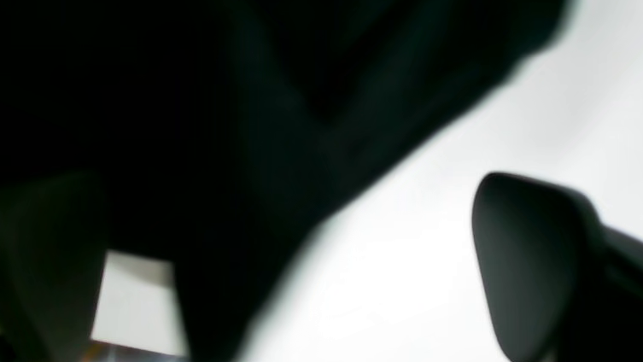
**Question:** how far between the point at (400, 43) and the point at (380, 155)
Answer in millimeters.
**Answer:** Estimated: 36 mm.

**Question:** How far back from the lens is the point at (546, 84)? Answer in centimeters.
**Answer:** I'd say 17.3 cm.

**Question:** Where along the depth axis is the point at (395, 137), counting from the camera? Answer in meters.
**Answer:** About 0.162 m from the camera.

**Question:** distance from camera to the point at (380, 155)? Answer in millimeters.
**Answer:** 163 mm from the camera.

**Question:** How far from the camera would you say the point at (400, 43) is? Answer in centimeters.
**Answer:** Around 14.9 cm.

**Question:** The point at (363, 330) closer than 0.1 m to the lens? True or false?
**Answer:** False

